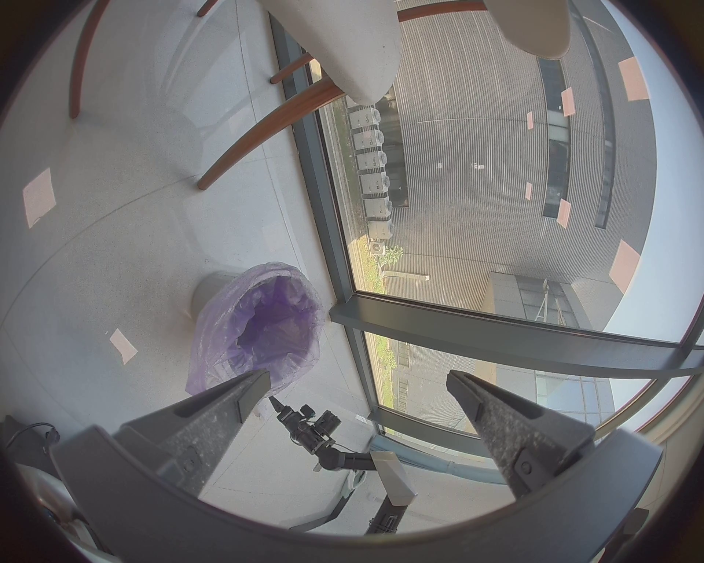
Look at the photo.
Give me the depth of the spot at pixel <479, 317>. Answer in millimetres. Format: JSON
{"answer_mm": 621}

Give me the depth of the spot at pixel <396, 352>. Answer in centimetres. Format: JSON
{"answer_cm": 101}

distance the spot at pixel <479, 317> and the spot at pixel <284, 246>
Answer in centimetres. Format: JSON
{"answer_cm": 73}

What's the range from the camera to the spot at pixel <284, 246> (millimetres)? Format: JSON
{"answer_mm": 572}

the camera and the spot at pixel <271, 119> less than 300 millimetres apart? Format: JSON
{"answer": true}

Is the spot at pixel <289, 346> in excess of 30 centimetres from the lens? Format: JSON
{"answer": true}

